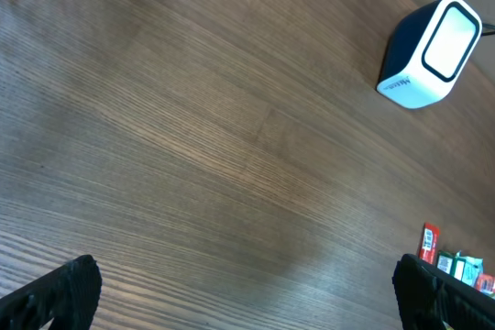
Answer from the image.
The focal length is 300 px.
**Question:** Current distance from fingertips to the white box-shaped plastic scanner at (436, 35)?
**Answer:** My estimate: 16.3 in.

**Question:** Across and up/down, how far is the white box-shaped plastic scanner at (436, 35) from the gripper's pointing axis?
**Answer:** The gripper should go 9.3 in to the right and 2.2 in up.

